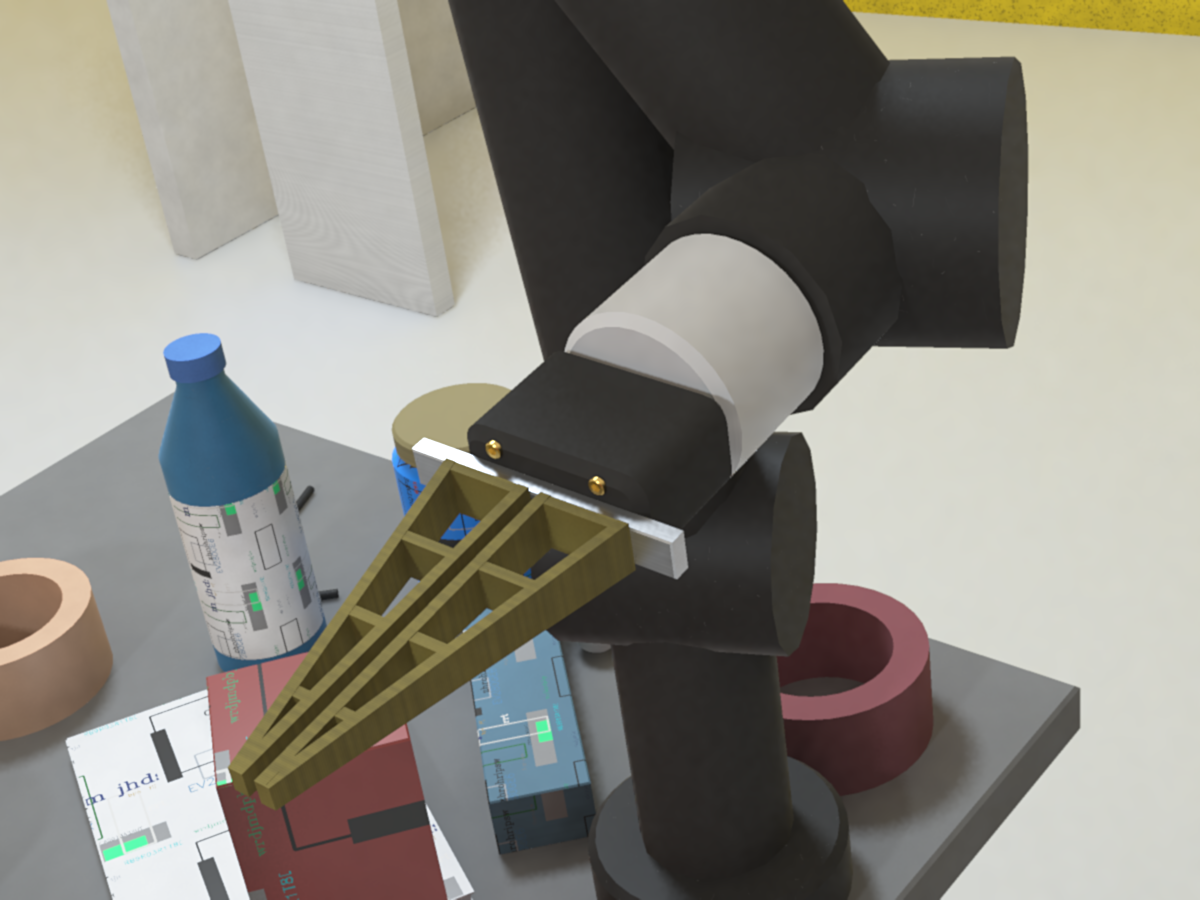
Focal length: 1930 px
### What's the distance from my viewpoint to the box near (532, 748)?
It's 0.933 metres away.

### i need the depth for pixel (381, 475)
About 1.240 metres from the camera.

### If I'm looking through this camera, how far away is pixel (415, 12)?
3.453 metres, roughly.

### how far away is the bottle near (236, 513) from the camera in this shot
Close to 1.011 metres.

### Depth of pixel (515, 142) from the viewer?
That's 0.628 metres.

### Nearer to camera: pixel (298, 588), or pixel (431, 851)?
Should be pixel (431, 851).

